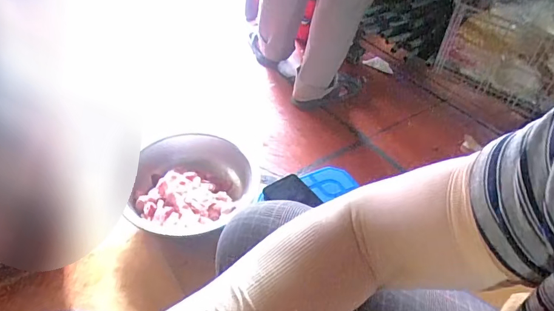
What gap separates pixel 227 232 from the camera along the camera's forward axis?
16.87 inches

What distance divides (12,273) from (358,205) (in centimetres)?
85.2

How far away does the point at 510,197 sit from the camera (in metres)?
0.230

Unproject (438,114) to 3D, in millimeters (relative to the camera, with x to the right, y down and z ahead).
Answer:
(530, -135, 1342)

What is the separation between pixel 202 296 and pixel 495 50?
3.909ft

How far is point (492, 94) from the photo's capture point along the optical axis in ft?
4.086

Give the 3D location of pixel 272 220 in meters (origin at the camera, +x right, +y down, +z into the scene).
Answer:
(-0.005, 0.067, 0.419)

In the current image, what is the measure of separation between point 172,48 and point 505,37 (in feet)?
3.738

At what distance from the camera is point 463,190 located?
10.53 inches

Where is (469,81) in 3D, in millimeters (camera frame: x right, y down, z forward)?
(587, -226, 1247)

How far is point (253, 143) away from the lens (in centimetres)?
123.2

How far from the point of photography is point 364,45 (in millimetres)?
1646

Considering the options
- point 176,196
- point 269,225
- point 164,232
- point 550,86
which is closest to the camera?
point 269,225

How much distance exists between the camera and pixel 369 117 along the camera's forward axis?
54.91 inches

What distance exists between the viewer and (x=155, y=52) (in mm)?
1674

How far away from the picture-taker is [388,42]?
1.483 meters

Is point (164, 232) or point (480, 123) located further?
point (480, 123)

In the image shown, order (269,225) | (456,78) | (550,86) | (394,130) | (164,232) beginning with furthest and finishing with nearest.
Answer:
1. (394,130)
2. (456,78)
3. (550,86)
4. (164,232)
5. (269,225)

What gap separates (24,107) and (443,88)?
1.162 metres

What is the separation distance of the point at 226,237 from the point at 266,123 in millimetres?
902

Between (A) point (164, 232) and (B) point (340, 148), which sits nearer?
(A) point (164, 232)

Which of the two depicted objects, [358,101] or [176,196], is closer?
[176,196]

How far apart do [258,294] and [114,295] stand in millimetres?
686
